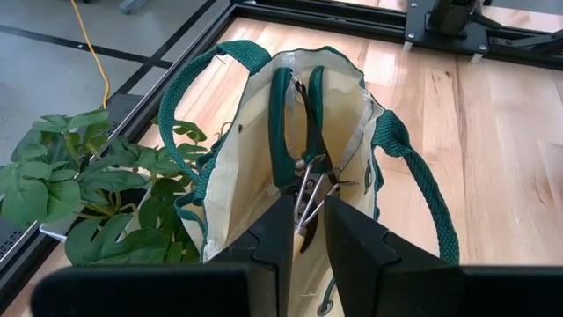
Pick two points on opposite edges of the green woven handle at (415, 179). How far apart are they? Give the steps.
Actual span ≈ 9.4 cm
Edge pixels: (377, 118), (459, 250)
Apparent span = √((459 − 377)² + (250 − 118)²) = 155 px
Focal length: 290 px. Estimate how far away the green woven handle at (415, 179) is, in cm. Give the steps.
Distance from the camera = focal length × actual span ÷ apparent span = 290 × 9.4 ÷ 155 = 17.6 cm
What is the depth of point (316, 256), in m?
0.265
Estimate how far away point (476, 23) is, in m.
0.468
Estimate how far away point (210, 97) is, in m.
0.406
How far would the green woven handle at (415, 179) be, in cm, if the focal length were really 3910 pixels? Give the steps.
Distance from the camera = focal length × actual span ÷ apparent span = 3910 × 9.4 ÷ 155 = 237.1 cm
